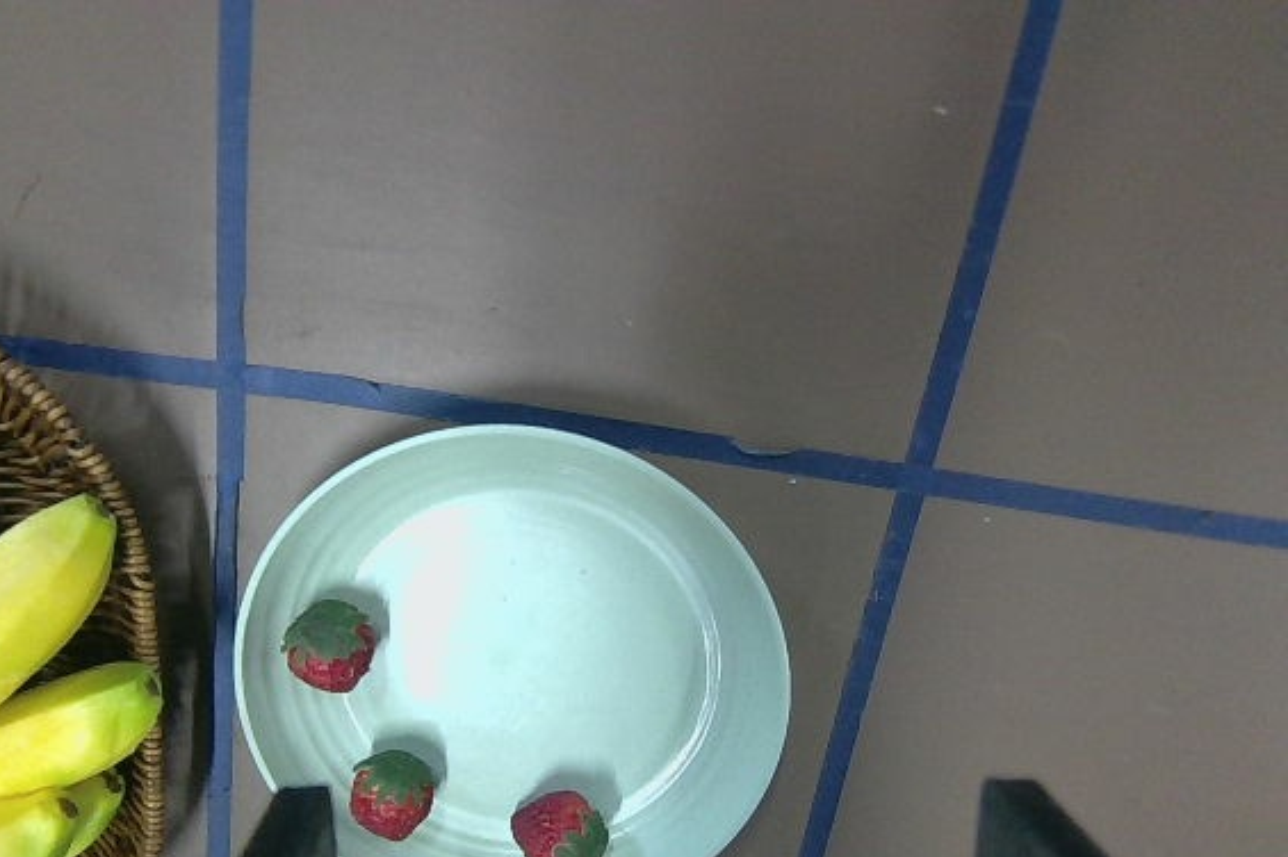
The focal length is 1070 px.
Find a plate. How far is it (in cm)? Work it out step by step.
Position in the image: (575, 621)
Endpoints: (235, 675), (787, 675)
Size in pixels = 787 - 235 = 552 px
Real size: about 19.4 cm
Depth = focal length * real size / size in pixels = 1070 * 19.4 / 552 = 37.6 cm
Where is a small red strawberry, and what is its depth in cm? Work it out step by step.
Position in the image: (327, 648)
Endpoints: (299, 678), (364, 613)
Size in pixels = sqrt((364 - 299)^2 + (678 - 613)^2) = 92 px
Real size: about 3.1 cm
Depth = focal length * real size / size in pixels = 1070 * 3.1 / 92 = 36.1 cm
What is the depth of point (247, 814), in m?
0.431
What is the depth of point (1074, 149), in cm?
32.5
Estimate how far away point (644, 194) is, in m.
0.337
